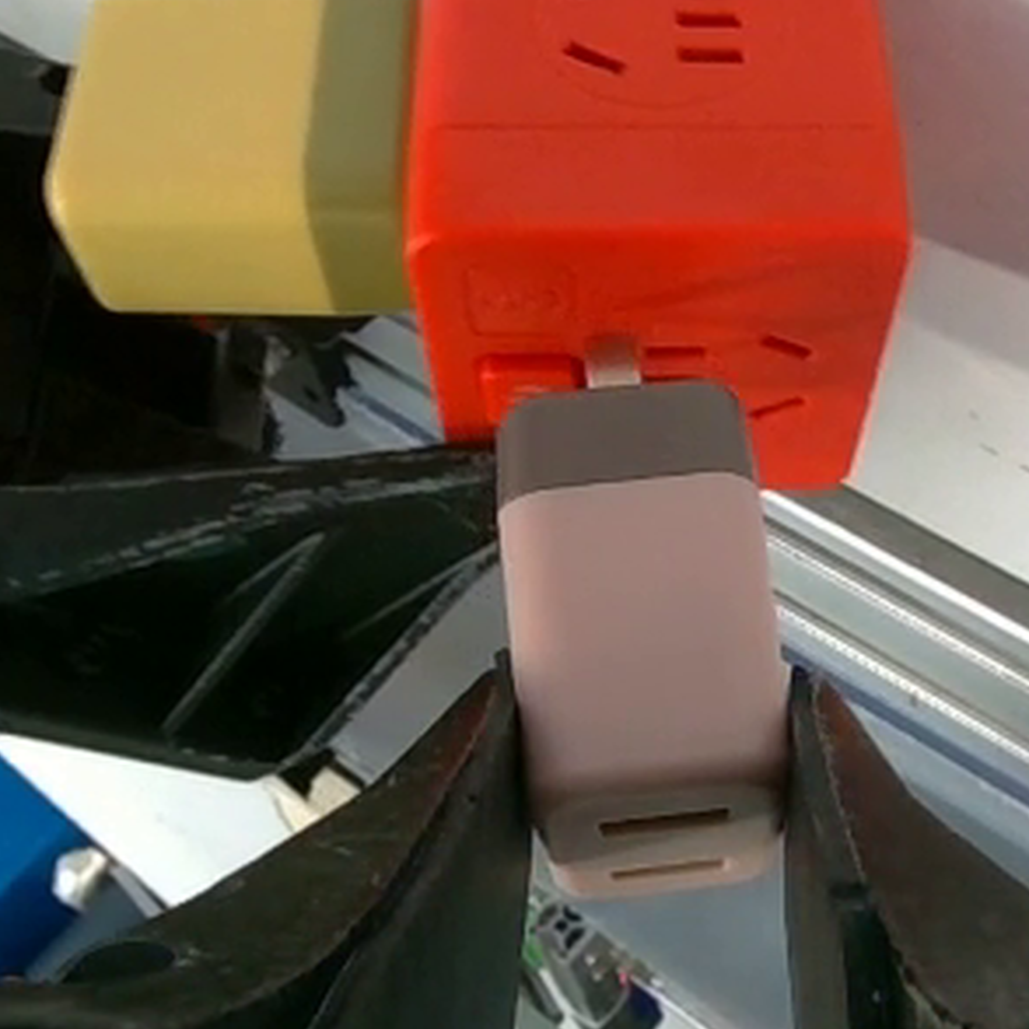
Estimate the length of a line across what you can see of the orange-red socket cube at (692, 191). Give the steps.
Real span ≈ 5.7 cm
Edge pixels: (411, 185), (905, 196)
Span in the image = √((905 − 411)² + (196 − 185)²) = 494 px
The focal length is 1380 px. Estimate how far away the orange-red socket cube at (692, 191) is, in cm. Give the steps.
Distance from the camera = focal length × real span / span in the image = 1380 × 5.7 / 494 = 15.9 cm
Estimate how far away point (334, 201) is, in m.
0.168
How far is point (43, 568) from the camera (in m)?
0.181
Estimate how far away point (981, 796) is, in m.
0.343
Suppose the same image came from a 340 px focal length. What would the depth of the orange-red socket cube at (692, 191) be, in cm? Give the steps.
Distance from the camera = focal length × real span / span in the image = 340 × 5.7 / 494 = 3.9 cm
